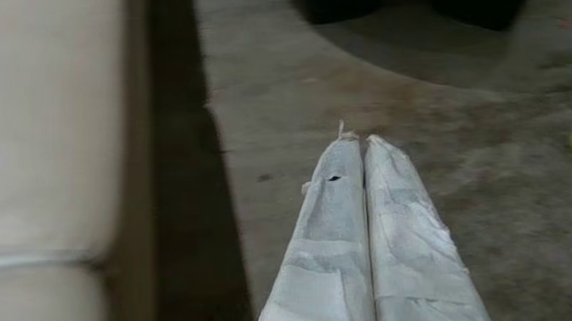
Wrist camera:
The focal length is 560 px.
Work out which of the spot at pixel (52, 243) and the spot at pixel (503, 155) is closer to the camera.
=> the spot at pixel (52, 243)
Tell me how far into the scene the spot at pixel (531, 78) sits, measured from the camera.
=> 131 cm
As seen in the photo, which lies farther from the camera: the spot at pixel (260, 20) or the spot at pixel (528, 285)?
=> the spot at pixel (260, 20)
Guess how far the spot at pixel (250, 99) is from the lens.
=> 125 cm
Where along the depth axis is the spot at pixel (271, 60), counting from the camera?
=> 137 cm
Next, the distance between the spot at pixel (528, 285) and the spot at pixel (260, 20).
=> 99 cm
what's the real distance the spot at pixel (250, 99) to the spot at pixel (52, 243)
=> 87 cm
